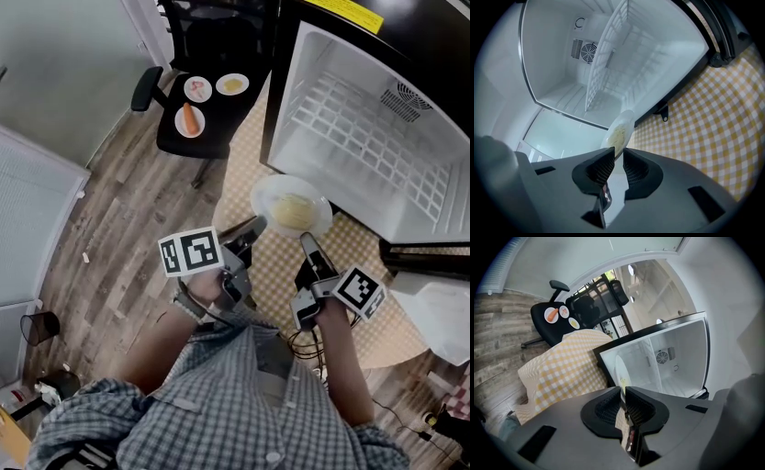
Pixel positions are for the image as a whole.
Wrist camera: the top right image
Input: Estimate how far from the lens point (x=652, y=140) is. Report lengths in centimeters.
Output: 19.4 centimeters
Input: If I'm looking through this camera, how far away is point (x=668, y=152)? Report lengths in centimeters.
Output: 13.3 centimeters
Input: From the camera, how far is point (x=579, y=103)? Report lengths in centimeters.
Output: 27.4 centimeters
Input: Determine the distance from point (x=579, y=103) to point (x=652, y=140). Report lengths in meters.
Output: 0.318 meters
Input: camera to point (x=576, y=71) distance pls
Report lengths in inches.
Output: 11.4 inches
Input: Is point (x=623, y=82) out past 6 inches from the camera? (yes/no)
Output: yes
